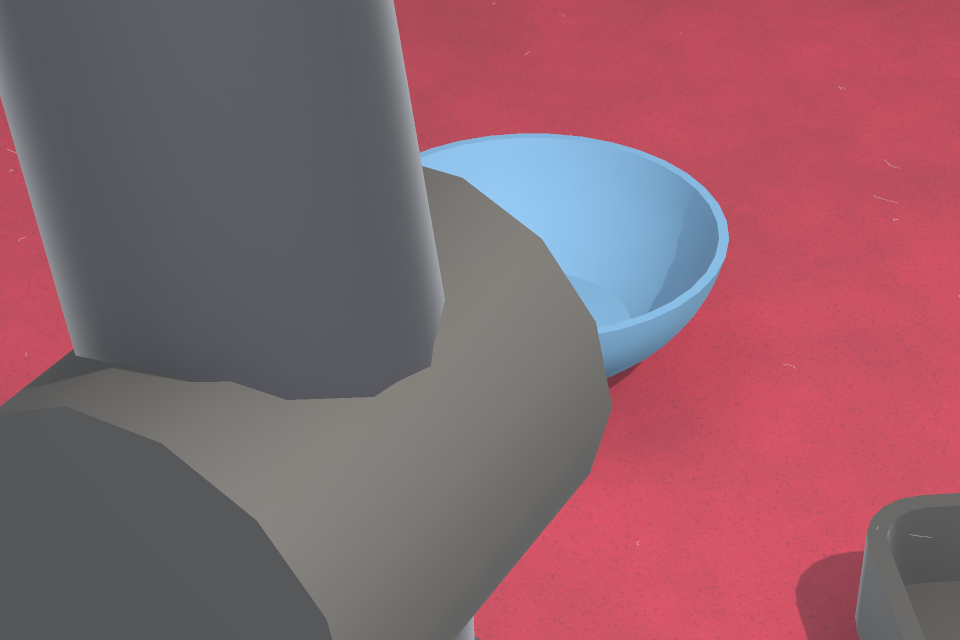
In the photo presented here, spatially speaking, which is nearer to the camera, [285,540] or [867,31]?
[285,540]

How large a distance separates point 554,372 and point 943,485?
222 mm

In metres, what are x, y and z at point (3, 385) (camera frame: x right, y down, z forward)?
(-0.146, 0.020, 0.581)

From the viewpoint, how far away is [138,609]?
32.3 centimetres

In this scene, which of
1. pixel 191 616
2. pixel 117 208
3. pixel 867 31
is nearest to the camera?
pixel 117 208

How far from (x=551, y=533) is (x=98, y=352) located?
22.7 cm

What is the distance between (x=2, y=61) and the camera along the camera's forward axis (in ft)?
0.972

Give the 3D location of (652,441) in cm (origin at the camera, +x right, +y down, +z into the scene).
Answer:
(5.0, 3.5, 55.6)

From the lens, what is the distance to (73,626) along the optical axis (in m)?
0.337

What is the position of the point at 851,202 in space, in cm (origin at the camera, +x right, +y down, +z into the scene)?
(13.0, -4.1, 66.5)

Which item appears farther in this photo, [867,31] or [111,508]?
[867,31]

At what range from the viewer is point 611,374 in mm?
559

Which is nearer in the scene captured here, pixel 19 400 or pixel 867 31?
pixel 19 400

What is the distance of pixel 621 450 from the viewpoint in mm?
552

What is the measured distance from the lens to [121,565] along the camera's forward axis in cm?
31.9

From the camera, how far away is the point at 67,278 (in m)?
0.315

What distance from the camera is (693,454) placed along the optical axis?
1.806ft

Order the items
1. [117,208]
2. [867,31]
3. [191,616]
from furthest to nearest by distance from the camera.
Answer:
[867,31] > [191,616] > [117,208]

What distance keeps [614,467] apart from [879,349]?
103mm

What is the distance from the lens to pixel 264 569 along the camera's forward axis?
300 mm

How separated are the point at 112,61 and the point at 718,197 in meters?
0.411

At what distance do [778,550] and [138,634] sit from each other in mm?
235

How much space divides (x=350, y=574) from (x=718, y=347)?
0.307 m
